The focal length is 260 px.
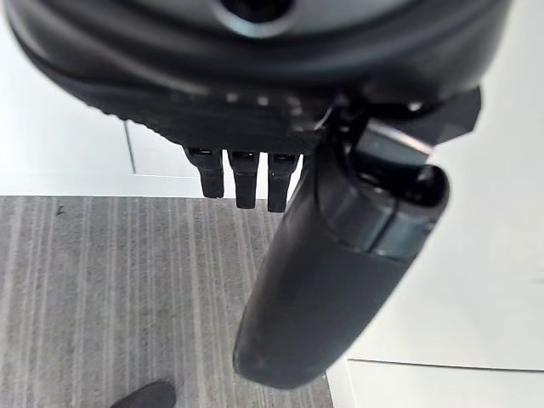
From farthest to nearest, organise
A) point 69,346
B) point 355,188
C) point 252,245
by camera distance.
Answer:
point 252,245 > point 69,346 > point 355,188

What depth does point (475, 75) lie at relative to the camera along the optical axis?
0.046 meters

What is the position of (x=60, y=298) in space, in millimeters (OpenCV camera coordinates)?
(-417, 160, 486)

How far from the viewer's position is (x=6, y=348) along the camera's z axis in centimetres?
42.8

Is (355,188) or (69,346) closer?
(355,188)

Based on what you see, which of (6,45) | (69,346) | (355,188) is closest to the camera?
(355,188)

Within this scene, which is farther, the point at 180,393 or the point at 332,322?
the point at 180,393

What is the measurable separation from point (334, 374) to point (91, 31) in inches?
28.67

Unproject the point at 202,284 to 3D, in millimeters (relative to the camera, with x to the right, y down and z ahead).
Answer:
(-186, 164, 602)

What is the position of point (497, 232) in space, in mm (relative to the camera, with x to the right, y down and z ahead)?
(235, 20, 281)

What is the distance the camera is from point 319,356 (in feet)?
0.227

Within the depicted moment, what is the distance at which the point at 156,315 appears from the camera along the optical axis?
540 mm

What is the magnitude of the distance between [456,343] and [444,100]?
1.293 ft

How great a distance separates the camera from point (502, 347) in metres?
0.282

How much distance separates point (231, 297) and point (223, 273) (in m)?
0.061

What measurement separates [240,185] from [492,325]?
33.2cm

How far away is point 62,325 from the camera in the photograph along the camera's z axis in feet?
1.544

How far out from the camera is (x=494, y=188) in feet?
0.926

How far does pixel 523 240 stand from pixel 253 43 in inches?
13.14

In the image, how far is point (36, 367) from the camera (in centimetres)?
43.4

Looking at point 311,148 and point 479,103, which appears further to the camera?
point 311,148

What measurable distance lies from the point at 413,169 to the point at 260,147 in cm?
4.3

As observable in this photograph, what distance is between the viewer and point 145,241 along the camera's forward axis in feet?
1.938
